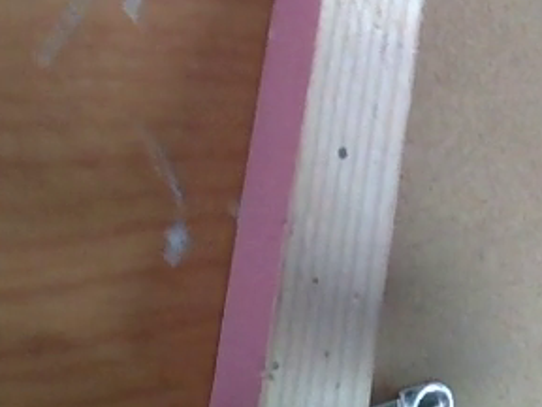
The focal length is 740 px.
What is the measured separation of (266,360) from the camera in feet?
0.30

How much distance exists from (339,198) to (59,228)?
0.04 m

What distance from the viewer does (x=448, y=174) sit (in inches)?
4.77

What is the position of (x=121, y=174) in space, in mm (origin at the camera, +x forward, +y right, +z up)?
(105, -20, 4)

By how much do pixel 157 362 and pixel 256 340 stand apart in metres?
0.02

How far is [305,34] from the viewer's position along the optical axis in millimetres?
98

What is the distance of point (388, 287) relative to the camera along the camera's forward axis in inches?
4.62

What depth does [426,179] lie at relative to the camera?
0.392ft

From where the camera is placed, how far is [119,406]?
10.5 cm

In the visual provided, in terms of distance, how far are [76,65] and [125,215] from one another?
0.02m

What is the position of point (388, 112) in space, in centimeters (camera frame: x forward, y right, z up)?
(9.8, 1.6, 1.2)

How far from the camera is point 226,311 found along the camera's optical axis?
4.26 inches

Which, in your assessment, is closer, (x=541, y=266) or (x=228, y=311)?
(x=228, y=311)

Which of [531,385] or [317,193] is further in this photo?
[531,385]

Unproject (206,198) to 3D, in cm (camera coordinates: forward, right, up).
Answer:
(10.9, -0.9, 0.1)

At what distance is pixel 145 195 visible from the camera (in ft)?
0.35

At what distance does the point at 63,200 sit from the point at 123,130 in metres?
0.01

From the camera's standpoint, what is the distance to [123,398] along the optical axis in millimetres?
105

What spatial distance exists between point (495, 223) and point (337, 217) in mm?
42
